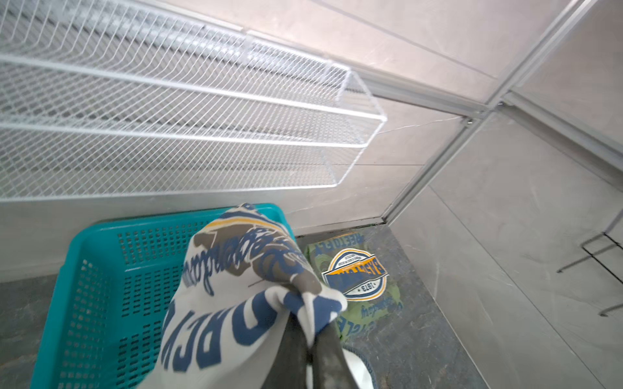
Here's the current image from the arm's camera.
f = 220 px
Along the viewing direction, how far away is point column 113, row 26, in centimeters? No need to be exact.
20
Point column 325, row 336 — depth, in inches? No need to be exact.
3
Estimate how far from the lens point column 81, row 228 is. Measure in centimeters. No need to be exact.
37
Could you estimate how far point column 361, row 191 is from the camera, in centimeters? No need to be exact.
63
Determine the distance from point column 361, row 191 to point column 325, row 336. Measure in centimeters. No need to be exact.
57
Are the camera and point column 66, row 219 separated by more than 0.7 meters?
no
